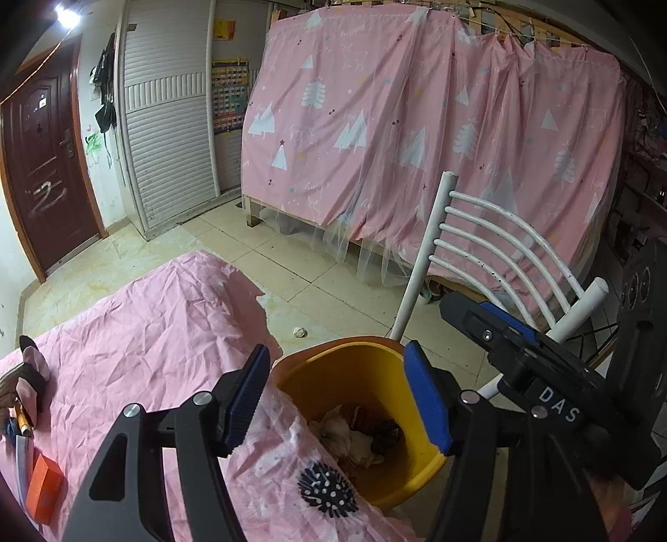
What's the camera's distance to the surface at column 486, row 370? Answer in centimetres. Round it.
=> 107
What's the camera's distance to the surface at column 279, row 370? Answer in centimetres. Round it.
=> 34
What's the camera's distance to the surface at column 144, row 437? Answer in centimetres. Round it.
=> 5
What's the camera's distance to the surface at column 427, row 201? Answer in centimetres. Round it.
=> 112
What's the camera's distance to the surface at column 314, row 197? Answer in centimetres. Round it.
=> 135
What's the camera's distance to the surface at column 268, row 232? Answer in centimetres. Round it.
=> 178
